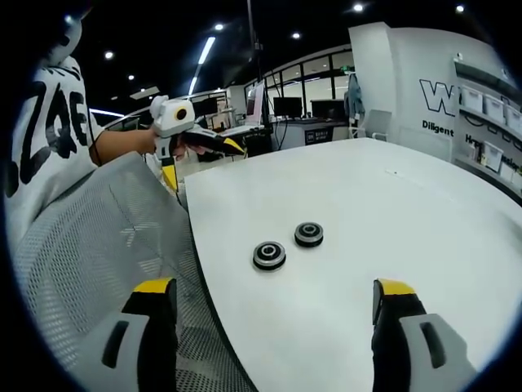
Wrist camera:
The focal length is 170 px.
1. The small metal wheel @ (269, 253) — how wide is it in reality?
42 mm
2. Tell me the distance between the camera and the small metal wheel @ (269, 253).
220 mm
